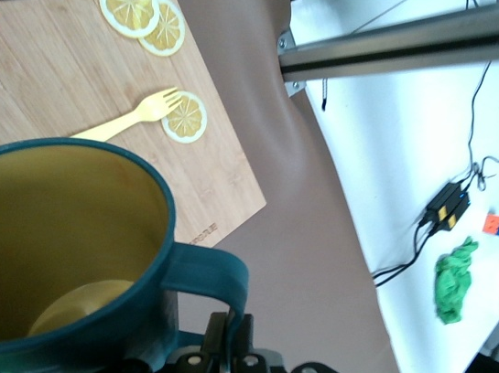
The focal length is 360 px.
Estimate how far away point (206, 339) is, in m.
0.137
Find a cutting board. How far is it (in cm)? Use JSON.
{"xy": [46, 69], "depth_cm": 33.2}
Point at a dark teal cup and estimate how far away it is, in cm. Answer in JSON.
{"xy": [62, 214], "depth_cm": 15.3}
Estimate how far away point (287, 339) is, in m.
0.642
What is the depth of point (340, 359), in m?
0.751
